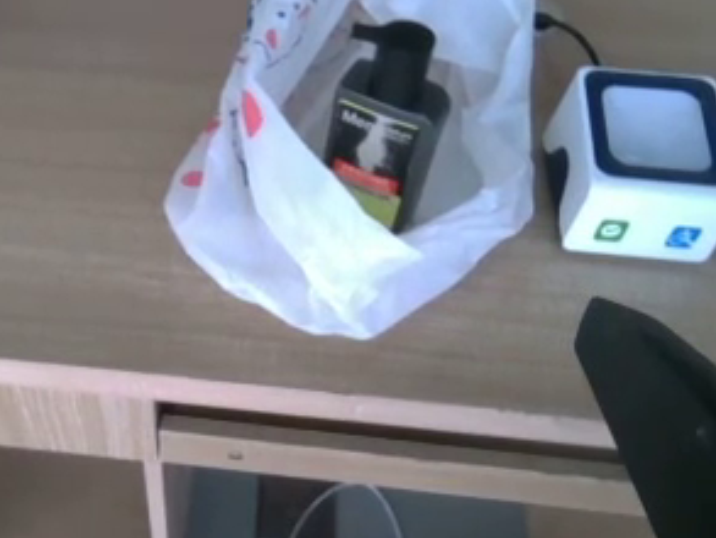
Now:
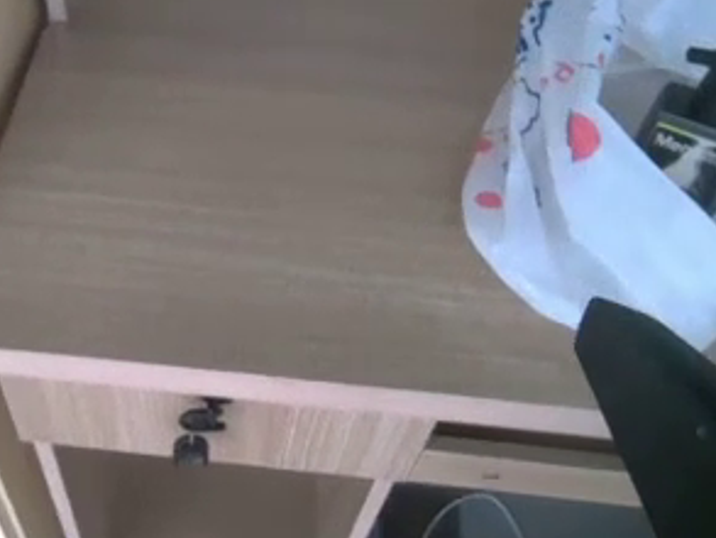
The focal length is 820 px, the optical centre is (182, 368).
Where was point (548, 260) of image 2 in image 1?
[243, 238]
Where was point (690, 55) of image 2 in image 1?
[356, 31]
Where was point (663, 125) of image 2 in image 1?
[345, 102]
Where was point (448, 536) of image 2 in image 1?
[323, 524]
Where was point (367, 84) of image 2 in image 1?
[132, 68]
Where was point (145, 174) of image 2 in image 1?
out of view
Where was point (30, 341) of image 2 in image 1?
out of view
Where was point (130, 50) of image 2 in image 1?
out of view
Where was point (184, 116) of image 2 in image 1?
out of view
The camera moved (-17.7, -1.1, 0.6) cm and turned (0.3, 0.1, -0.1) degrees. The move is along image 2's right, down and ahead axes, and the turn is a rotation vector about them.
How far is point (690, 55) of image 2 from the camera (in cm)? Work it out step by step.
Same point in image 1: (356, 31)
Lens distortion: small
Without the rotation = (356, 31) rotated by (-0.3, -0.1, 0.1) degrees = (355, 36)
Disparity in x = 355 − 690 = -335 px
Pixels from centre = 355 − 182 = 173 px
Depth = (focal length × move right − pixels from centre × move ahead) ÷ disparity = (820 × (-17.7) − 173 × 0.6) ÷ (-335) = (-14514 − 103.8) ÷ (-335) = -14617.8 ÷ (-335) = 43.6 cm
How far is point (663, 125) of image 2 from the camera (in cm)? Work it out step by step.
Same point in image 1: (345, 102)
Lens distortion: small
Without the rotation = (345, 102) rotated by (-0.3, -0.1, 0.1) degrees = (344, 107)
Disparity in x = 344 − 663 = -319 px
Pixels from centre = 344 − 182 = 162 px
Depth = (focal length × move right − pixels from centre × move ahead) ÷ disparity = (820 × (-17.7) − 162 × 0.6) ÷ (-319) = (-14514 − 97.2) ÷ (-319) = -14611.2 ÷ (-319) = 45.8 cm
